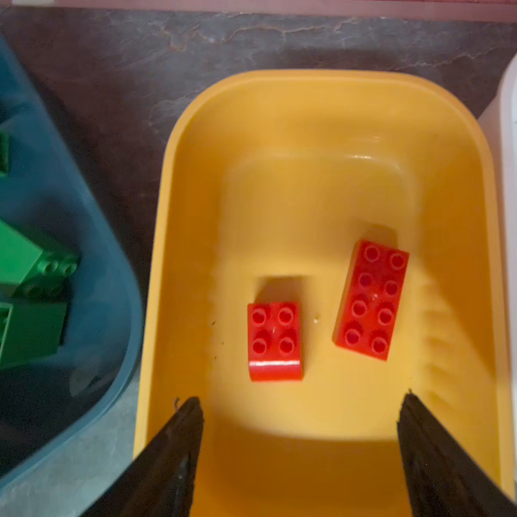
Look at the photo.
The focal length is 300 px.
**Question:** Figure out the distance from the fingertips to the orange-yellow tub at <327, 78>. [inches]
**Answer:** 5.7 in.

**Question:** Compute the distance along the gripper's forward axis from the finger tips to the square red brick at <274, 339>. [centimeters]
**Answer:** 7.3 cm.

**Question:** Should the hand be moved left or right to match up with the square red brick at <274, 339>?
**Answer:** Left.

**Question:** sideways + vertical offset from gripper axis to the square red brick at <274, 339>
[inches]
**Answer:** Left: 0.4 in and down: 1.5 in.

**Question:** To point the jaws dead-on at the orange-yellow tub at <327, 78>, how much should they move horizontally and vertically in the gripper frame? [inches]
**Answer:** Right: 0.7 in and up: 3.6 in.

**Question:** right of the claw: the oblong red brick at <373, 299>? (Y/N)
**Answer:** Y.

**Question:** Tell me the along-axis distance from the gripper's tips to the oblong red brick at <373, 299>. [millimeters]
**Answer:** 84 mm.

